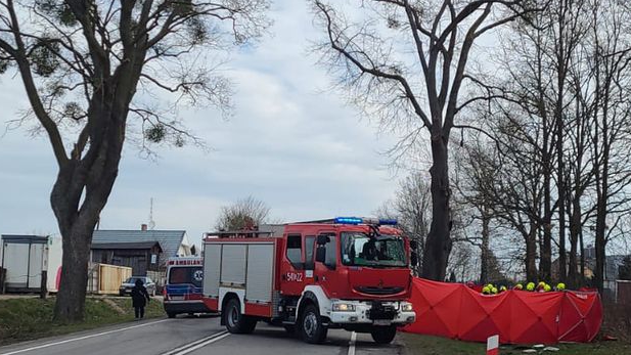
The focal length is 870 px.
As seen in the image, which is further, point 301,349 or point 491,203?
point 491,203

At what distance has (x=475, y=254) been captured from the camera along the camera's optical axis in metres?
79.0

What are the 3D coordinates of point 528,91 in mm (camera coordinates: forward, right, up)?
(35374, 8659, 3477)

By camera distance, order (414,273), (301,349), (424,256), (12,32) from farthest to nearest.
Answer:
(424,256), (12,32), (414,273), (301,349)

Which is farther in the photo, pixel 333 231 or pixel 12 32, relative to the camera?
pixel 12 32

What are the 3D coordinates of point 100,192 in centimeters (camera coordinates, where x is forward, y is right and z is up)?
(2957, -713, -54)

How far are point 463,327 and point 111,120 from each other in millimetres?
13458

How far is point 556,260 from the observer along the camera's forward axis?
4776cm

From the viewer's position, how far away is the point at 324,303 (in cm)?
2108

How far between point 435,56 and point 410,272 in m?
12.6

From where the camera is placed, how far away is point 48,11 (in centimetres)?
3042

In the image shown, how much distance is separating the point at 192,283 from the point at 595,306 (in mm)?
16744

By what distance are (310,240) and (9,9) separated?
13349mm

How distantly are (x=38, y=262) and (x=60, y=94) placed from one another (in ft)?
62.6

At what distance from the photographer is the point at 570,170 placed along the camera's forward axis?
39.3 m

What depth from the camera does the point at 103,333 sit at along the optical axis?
25.8 meters

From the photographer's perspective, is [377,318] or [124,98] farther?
[124,98]

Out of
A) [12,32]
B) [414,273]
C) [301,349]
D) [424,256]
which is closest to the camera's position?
[301,349]

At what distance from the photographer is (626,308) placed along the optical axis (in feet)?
92.0

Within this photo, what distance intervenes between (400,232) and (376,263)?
1181 mm

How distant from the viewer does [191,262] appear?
119 ft

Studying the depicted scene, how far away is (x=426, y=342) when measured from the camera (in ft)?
77.1

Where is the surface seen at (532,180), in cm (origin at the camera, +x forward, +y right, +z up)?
(4231, 1062, -16)
